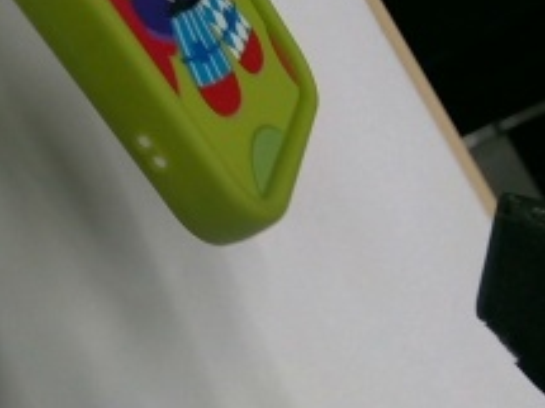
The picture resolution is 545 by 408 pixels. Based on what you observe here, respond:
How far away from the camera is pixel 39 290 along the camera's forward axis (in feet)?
0.472

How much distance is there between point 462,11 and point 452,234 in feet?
4.289

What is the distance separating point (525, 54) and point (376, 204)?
1413 millimetres

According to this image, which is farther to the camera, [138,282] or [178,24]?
[138,282]

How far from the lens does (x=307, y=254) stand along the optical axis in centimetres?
24.2

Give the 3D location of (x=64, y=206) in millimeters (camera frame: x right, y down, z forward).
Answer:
(-63, 1, 159)

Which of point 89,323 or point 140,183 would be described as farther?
point 140,183

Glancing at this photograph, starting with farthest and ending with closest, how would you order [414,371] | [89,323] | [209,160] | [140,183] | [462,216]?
[462,216]
[414,371]
[140,183]
[89,323]
[209,160]

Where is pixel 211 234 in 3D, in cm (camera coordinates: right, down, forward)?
(-1.2, 0.6, 10.8)

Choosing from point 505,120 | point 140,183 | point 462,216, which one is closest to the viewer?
point 140,183

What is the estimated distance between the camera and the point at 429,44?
1526 mm

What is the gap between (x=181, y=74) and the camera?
104 millimetres

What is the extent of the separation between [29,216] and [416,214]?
23.9 centimetres

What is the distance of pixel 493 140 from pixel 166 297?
168.9 cm

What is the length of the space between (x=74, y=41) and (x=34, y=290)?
0.080 metres

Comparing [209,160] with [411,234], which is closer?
[209,160]

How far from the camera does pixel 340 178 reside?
288 millimetres

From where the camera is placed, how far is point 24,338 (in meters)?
0.136

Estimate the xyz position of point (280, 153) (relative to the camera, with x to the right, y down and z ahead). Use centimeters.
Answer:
(0.1, -1.2, 12.8)

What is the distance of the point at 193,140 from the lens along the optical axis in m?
0.099

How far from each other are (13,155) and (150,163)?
0.074 m

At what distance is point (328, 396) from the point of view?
0.218 m

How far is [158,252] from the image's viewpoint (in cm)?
18.0
